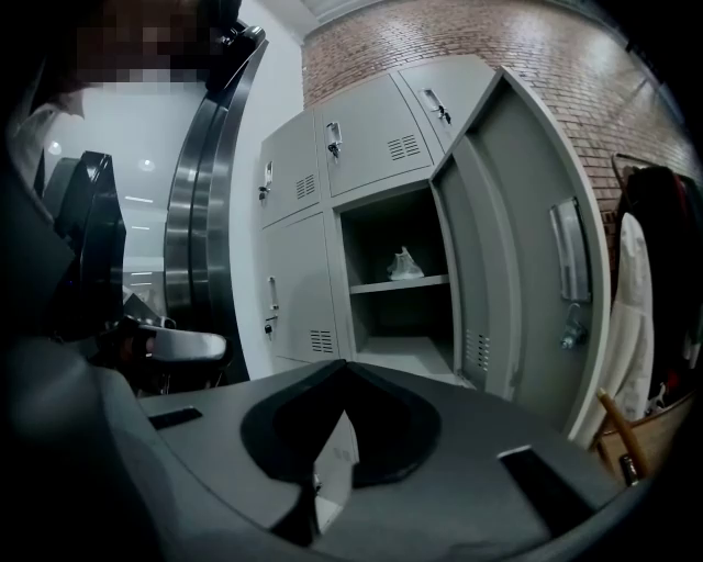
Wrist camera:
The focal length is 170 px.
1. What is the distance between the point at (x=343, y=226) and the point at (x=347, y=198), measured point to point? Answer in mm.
81 millimetres
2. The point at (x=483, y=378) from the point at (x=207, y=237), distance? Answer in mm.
753 millimetres
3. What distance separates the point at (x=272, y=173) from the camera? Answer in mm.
520 millimetres
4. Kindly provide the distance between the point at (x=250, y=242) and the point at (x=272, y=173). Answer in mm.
268 millimetres
